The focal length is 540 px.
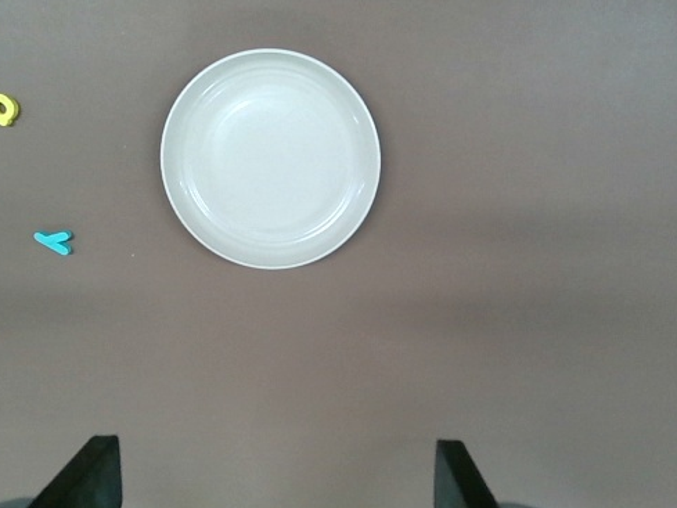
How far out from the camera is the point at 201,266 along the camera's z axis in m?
0.530

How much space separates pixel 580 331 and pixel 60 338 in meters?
0.548

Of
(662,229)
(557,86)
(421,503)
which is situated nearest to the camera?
(557,86)

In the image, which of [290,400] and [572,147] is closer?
[572,147]

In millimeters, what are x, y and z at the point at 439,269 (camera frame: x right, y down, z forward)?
(102, 16, 547)

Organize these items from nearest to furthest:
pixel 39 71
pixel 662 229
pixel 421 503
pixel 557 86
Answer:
1. pixel 39 71
2. pixel 557 86
3. pixel 662 229
4. pixel 421 503

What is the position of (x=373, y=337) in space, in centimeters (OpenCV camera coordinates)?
(3.6, 8.7, 56.4)

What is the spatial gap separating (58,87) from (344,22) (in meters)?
0.264

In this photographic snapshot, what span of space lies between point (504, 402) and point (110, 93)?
51.3cm

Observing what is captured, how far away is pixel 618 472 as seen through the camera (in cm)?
63.5

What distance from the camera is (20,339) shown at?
21.30 inches

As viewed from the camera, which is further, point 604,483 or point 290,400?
point 604,483

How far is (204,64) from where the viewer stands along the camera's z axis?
47.6cm

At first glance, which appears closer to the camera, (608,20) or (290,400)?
(608,20)

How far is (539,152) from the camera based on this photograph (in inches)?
20.49

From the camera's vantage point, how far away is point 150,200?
0.508 m

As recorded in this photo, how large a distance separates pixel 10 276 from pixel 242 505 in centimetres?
36.3

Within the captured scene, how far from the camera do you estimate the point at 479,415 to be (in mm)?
600

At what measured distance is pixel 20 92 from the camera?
18.57 inches

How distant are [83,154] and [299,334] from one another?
274 mm

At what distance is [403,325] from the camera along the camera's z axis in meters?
0.562

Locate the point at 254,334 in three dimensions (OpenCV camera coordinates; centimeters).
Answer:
(-8.8, 8.4, 55.5)

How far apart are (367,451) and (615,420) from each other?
0.283 m
